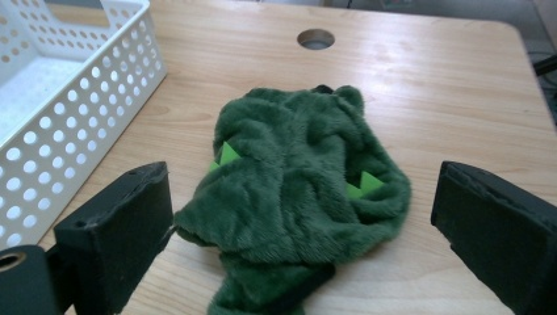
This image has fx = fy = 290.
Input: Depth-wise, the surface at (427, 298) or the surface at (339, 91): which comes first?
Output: The surface at (427, 298)
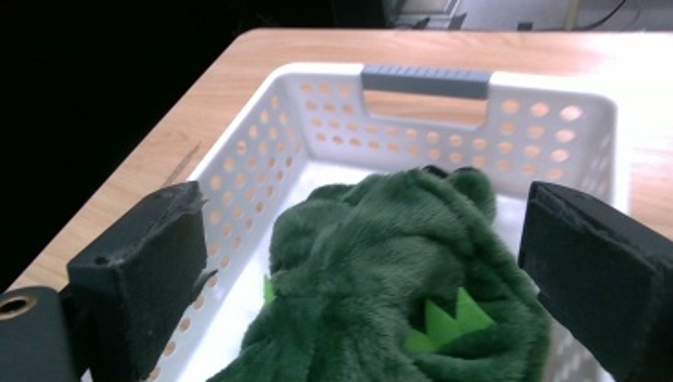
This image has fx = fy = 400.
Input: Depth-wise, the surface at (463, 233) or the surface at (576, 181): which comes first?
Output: The surface at (463, 233)
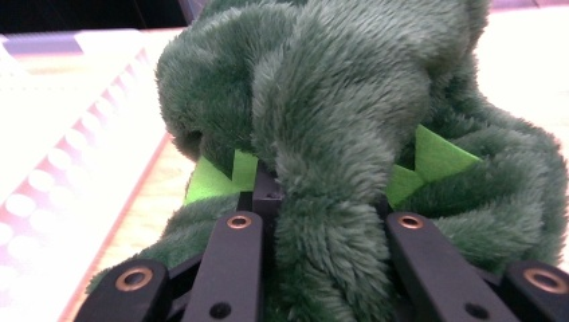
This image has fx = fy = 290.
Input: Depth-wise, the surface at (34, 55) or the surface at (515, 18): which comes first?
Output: The surface at (34, 55)
